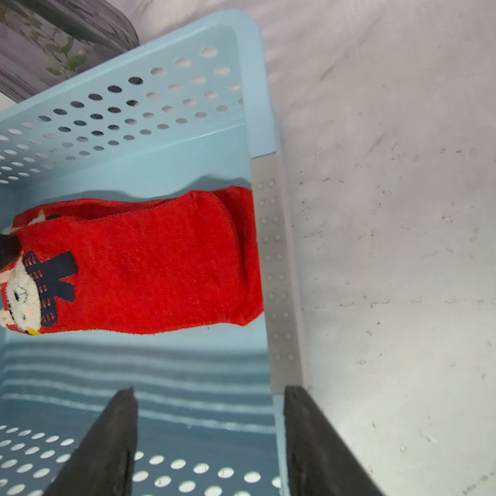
Swinging the camera left or right: which one points it more at the basket at 158,126?
Options: left | right

left

Which way should the wrist camera pan, left or right, to bring the basket at 158,126 to the middle of the image?
Options: left | right

left

